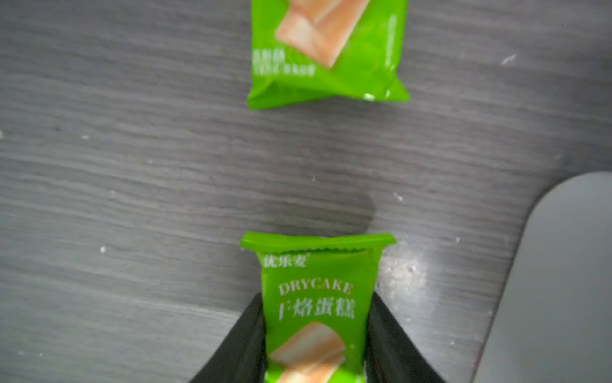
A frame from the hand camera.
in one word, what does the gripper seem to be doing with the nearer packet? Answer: grasping
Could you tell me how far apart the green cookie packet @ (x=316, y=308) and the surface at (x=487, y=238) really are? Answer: The straight-line distance between the green cookie packet @ (x=316, y=308) and the surface at (x=487, y=238) is 73 mm.
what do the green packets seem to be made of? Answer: they seem to be made of thin, shiny plastic film.
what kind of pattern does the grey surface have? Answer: wood-grain-like streaks
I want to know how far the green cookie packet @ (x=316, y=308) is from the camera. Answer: The distance between the lens and the green cookie packet @ (x=316, y=308) is 68 mm.
